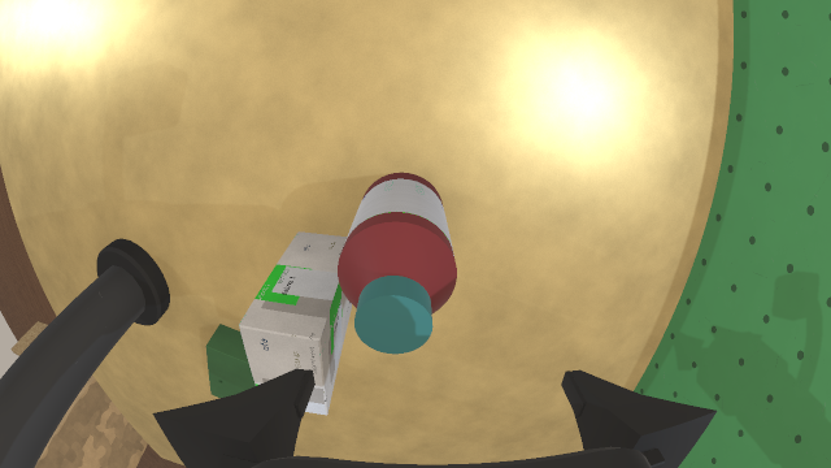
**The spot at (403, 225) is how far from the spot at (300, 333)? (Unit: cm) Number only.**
6.8

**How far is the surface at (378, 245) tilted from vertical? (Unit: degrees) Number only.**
34

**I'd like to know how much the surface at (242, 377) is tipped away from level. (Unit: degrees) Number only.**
0

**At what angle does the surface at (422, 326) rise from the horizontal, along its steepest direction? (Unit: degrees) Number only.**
0

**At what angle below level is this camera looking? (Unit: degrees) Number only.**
64

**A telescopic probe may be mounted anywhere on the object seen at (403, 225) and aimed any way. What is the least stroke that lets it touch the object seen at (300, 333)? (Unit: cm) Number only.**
1.0

